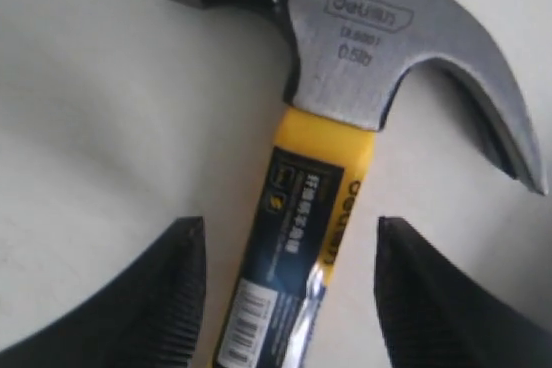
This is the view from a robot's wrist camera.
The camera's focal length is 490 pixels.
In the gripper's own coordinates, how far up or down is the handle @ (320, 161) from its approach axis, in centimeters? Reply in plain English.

In the tool frame, the vertical correction needed to align with the handle @ (320, 161) is 2.1 cm up.

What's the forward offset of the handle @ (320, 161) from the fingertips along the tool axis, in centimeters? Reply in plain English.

Measured along the approach axis, the fingertips are short of the handle @ (320, 161) by 0.7 cm.

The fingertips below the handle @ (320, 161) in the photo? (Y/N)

Y.

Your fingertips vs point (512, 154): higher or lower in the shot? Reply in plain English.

The fingertips are lower in the shot.

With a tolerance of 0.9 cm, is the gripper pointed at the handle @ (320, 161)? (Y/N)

N

